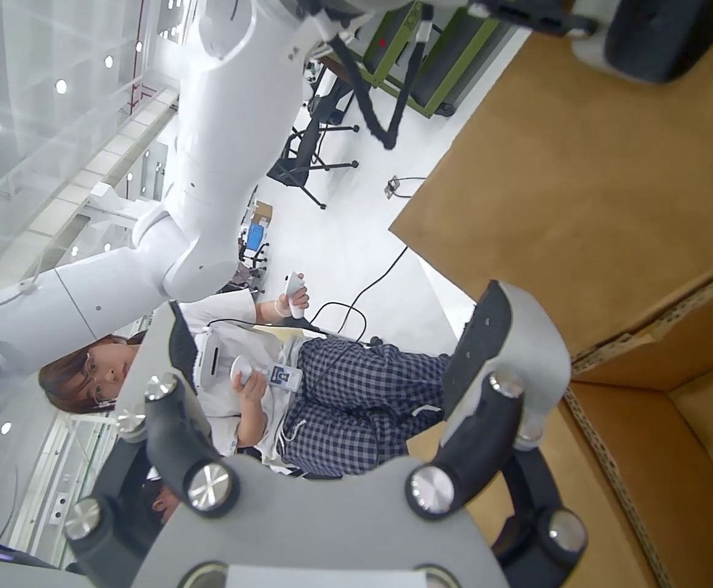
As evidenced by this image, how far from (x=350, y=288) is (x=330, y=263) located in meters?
0.421

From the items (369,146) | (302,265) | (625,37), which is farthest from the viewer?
(302,265)

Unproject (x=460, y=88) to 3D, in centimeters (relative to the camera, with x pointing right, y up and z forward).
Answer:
(48.3, 95.3, 131.4)

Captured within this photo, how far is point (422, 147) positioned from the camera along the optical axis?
61.60 inches

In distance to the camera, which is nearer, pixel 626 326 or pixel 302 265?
pixel 626 326

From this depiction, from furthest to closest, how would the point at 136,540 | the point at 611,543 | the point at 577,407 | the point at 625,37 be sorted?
the point at 577,407 → the point at 611,543 → the point at 625,37 → the point at 136,540

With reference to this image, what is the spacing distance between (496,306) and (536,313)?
11 mm

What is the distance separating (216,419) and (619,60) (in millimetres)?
932

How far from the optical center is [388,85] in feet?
4.111

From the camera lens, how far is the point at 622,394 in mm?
172

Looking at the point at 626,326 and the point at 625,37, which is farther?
the point at 626,326

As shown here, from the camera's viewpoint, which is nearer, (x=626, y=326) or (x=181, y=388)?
(x=181, y=388)

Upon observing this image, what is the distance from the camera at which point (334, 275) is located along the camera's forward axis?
7.058 feet

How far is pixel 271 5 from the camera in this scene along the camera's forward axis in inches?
5.13

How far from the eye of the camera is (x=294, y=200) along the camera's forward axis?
342.6cm

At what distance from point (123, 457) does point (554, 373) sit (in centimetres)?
11.4

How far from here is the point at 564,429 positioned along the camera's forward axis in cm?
15.0

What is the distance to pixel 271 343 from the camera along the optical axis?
0.910 meters

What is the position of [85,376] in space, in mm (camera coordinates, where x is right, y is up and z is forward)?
(-614, -189, 603)

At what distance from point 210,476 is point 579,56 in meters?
0.165

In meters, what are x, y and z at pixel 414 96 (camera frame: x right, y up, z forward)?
(0.277, 0.959, 1.376)

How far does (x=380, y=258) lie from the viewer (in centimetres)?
169.0

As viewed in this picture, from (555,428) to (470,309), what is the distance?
11.10 inches
